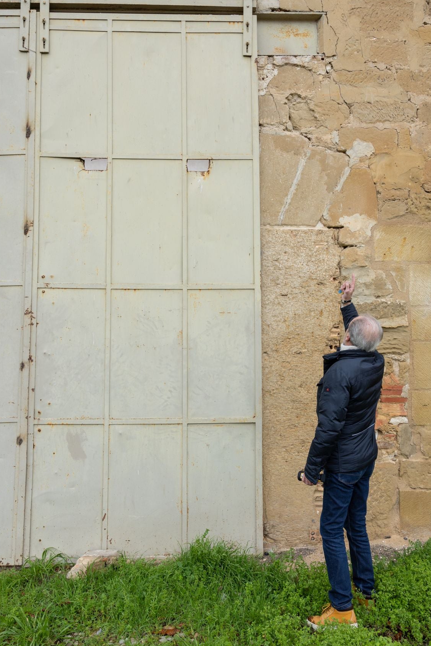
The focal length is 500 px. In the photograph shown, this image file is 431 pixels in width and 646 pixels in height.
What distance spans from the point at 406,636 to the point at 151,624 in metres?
1.35

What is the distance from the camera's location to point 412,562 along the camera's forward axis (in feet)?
10.2

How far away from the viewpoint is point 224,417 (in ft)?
11.6

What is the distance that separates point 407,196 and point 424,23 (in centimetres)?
131

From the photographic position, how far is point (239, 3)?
12.0 ft

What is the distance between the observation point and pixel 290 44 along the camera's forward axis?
374cm

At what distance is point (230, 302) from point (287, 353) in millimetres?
544

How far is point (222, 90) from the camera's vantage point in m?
3.66

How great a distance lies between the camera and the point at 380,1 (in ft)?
12.2

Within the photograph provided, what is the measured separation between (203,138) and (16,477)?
107 inches

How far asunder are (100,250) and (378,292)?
79.4 inches

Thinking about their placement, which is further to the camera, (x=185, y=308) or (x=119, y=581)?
(x=185, y=308)

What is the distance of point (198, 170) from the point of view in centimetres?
364

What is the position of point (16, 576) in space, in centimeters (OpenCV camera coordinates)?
(-124, 159, 318)

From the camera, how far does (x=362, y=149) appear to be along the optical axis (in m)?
3.69

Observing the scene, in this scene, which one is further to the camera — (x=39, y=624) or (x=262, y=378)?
(x=262, y=378)

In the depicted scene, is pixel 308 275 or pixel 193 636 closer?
pixel 193 636

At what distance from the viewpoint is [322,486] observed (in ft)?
11.4

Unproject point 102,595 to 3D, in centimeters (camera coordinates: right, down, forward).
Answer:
(-64, 155, 289)

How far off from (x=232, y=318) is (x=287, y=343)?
17.1 inches

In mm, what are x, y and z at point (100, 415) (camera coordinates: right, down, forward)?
(-796, 643, 3518)
